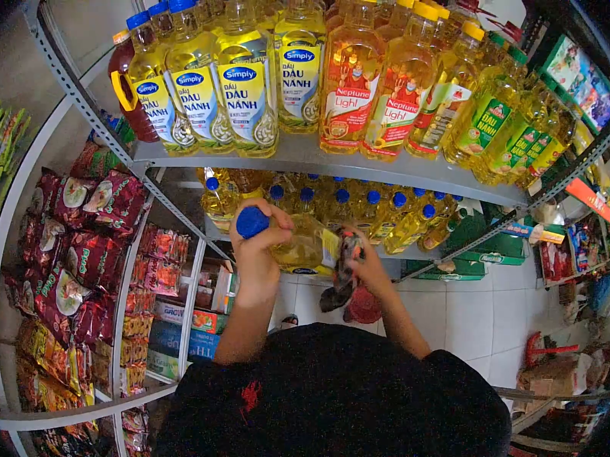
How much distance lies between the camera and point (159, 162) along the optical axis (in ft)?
1.301

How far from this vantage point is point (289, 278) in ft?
4.360

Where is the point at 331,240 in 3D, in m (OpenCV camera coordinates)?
(0.037, 0.017, 0.325)

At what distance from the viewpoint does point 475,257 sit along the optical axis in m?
1.144

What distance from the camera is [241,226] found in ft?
0.789

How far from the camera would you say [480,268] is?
1.188m

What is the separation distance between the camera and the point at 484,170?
1.228 feet

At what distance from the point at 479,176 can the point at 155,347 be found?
1412 millimetres

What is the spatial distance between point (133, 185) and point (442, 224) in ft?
2.962

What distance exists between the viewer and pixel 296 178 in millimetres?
627

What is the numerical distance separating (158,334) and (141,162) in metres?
0.927

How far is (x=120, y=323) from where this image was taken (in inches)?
16.30

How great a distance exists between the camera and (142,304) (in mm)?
691

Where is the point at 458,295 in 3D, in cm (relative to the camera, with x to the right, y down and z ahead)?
(101.0, 43.1, 124.8)

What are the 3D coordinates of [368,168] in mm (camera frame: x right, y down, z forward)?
(116, -110, 410)
